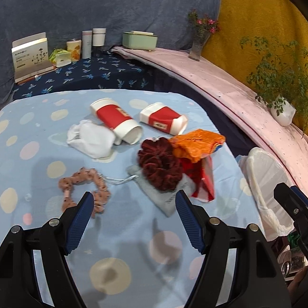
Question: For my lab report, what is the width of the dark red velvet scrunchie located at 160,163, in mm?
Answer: 56

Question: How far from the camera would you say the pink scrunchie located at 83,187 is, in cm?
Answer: 20.2

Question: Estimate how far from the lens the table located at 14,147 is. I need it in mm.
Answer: 232

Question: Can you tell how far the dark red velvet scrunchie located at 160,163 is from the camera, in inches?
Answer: 8.1

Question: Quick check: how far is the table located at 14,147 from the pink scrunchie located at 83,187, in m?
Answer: 0.190

